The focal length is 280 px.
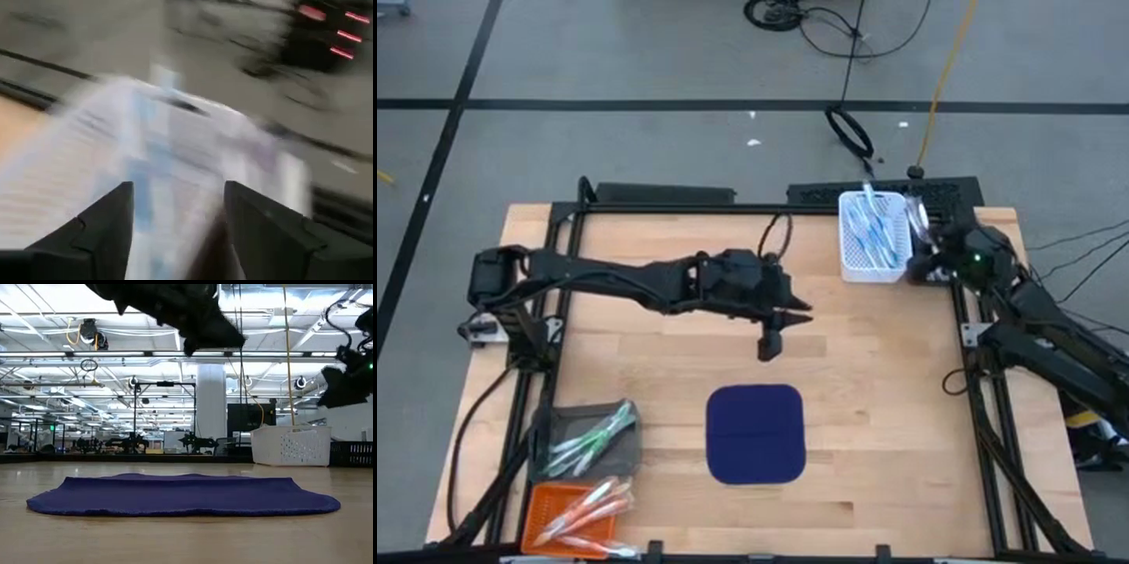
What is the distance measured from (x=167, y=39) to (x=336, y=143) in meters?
1.523

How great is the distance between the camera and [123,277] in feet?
0.276

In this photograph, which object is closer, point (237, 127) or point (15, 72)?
point (237, 127)

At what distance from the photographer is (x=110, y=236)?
69mm

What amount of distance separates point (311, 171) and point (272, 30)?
1464 millimetres

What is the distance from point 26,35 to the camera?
240.5 cm

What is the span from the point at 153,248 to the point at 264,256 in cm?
14.5

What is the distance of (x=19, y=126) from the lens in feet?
1.118

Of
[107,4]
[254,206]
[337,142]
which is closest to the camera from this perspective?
[254,206]

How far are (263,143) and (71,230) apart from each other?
166mm

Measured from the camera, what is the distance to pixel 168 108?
0.261 meters

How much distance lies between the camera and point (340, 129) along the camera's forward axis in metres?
1.637

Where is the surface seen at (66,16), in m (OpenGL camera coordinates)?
(-1.221, 1.263, -2.754)

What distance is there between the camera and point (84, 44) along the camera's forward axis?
230.9 centimetres

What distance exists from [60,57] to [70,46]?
183mm

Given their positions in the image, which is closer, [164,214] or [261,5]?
[164,214]

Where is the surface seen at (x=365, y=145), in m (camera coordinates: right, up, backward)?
(0.898, -0.030, -1.548)

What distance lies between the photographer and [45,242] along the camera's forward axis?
0.059 metres

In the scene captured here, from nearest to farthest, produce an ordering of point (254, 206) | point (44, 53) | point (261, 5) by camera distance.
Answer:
point (254, 206) < point (44, 53) < point (261, 5)

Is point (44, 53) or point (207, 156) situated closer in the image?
point (207, 156)

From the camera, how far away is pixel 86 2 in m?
3.054

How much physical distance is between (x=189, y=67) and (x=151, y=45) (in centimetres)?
45.6

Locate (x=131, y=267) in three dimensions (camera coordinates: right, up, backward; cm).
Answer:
(-3.9, -9.0, -19.5)
